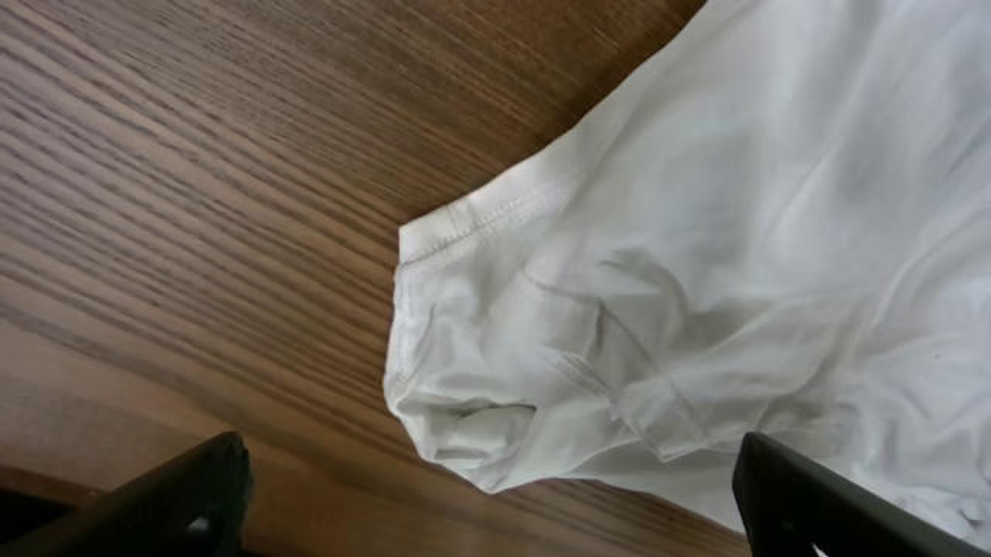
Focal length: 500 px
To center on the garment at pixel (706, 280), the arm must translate right.
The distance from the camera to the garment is 0.198 metres.
